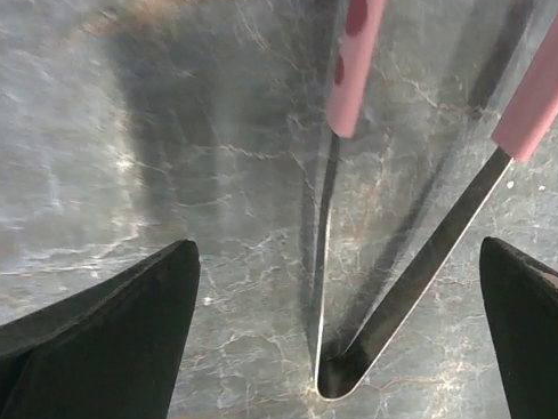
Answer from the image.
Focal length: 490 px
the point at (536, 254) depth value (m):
0.193
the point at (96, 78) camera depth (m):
0.150
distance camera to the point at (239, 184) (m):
0.169
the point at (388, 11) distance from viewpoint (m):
0.146
